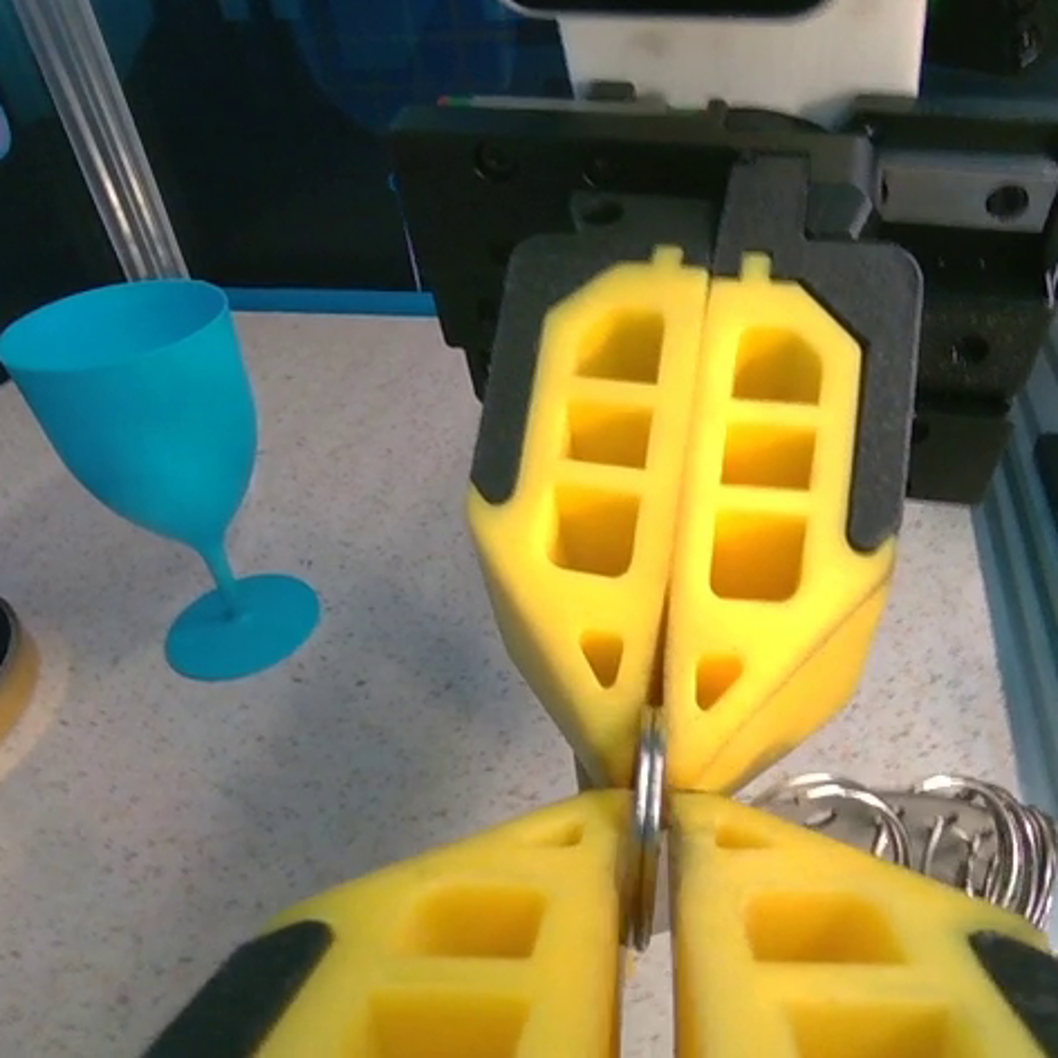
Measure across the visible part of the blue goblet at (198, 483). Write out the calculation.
Real span ≈ 18.3 cm
Endpoints: (92, 291), (293, 652)
Span in pixels = √((293 − 92)² + (652 − 291)²) = 413 px
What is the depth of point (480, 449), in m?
0.10
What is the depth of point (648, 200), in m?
0.12
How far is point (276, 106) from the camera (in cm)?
71.1
